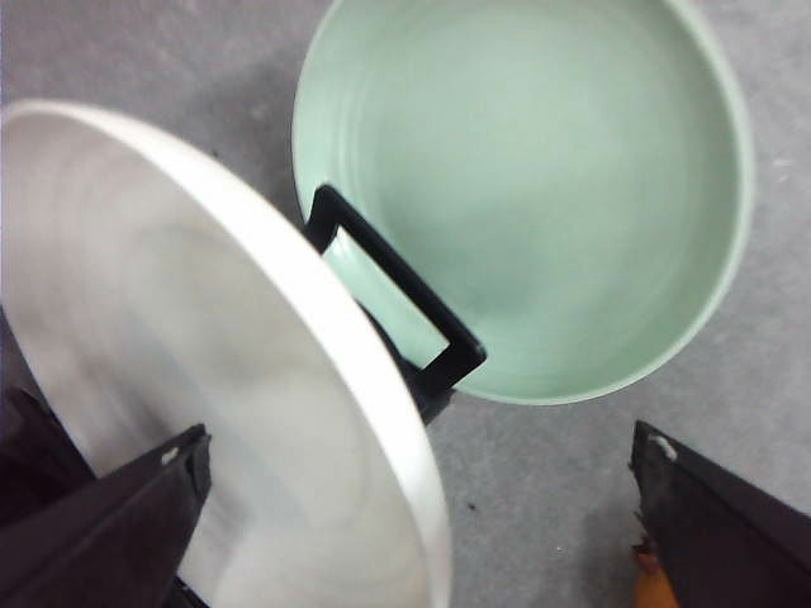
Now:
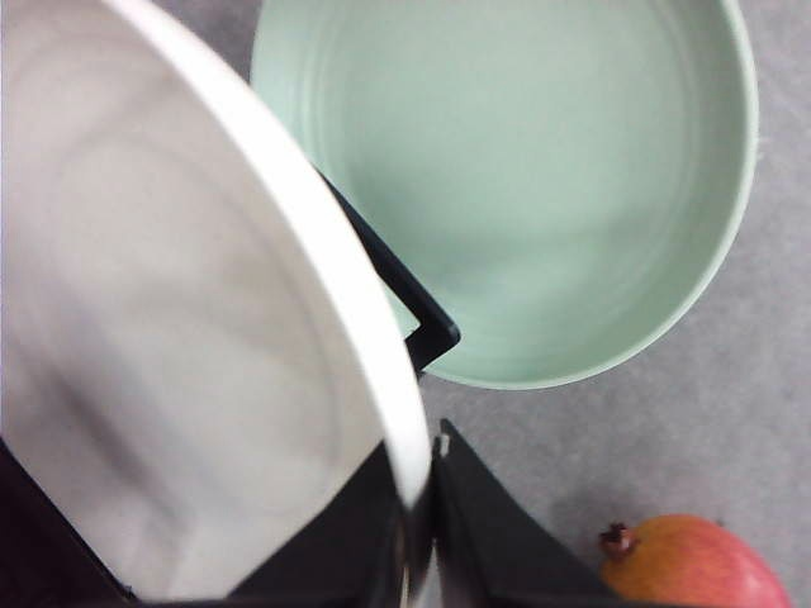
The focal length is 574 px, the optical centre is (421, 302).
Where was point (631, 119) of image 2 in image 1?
[638, 148]
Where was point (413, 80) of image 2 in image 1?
[439, 121]
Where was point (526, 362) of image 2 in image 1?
[552, 377]
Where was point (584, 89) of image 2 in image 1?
[594, 123]
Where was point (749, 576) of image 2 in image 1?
hidden
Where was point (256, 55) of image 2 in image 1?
[299, 105]
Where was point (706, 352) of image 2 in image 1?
[735, 369]
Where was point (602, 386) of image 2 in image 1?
[631, 403]
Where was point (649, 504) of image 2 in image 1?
hidden
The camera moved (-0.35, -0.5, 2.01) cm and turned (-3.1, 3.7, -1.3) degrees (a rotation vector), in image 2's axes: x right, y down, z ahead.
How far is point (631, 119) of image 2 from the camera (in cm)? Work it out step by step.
Same point in image 1: (638, 148)
Lens distortion: small
Corrected for the turn = (638, 148) rotated by (3.1, -3.7, 1.3) degrees = (603, 123)
Disparity in x = 603 - 631 = -28 px
Pixels from centre = 603 - 421 = 182 px
Depth = (focal length · move right - pixels from centre · move ahead) / disparity = (574 · (-0.35) - 182 · 2.01) / (-28) = (-200.9 - 365.82) / (-28) = -566.72 / (-28) = 20.2 cm
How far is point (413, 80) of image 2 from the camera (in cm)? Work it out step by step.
Same point in image 1: (439, 121)
Lens distortion: small
Corrected for the turn = (439, 121) rotated by (3.1, -3.7, 1.3) degrees = (406, 86)
Disparity in x = 406 - 413 = -7 px, too small to triangulate
Depth by eye ≈ 24.1 cm
